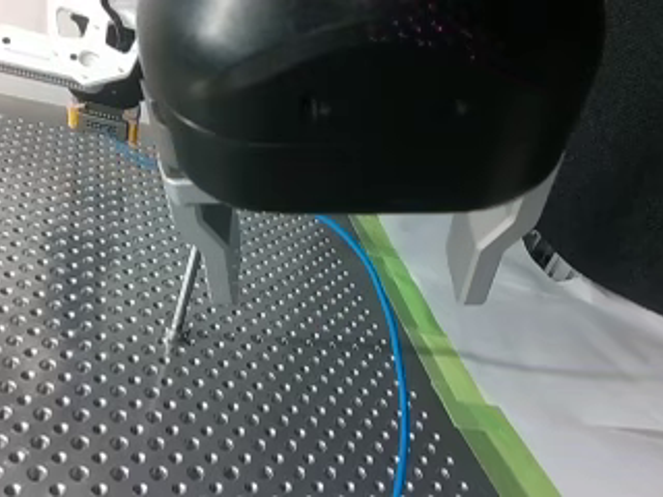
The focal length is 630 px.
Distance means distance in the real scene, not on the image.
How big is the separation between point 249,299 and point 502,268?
0.387m

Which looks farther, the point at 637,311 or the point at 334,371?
the point at 637,311

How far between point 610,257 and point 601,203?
2.71 inches

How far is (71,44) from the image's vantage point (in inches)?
18.29

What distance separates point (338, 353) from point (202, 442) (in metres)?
0.148

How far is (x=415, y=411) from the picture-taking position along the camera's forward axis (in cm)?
44.8

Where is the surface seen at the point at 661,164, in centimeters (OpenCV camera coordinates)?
(38.1, -9.6, 75.6)

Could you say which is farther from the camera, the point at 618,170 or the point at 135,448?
the point at 618,170

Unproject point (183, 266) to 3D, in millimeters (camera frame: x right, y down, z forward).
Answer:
(-121, 14, 508)

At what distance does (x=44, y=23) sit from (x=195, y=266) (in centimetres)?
86.1

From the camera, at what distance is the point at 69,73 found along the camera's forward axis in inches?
18.27

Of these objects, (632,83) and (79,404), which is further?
(632,83)

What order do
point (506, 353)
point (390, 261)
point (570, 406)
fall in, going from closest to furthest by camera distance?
point (570, 406) < point (506, 353) < point (390, 261)

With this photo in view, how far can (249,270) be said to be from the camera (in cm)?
53.7

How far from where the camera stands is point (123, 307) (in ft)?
1.432

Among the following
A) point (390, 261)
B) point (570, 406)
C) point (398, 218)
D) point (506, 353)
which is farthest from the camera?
point (398, 218)

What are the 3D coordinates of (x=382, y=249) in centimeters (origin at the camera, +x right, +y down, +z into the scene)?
(5.3, 0.1, 66.2)

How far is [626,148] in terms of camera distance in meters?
0.791

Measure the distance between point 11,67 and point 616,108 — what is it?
682 mm

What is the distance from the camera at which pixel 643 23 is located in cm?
78.3

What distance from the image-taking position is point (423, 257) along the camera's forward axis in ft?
2.254

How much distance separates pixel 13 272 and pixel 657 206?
2.269 ft

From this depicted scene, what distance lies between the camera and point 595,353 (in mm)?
652
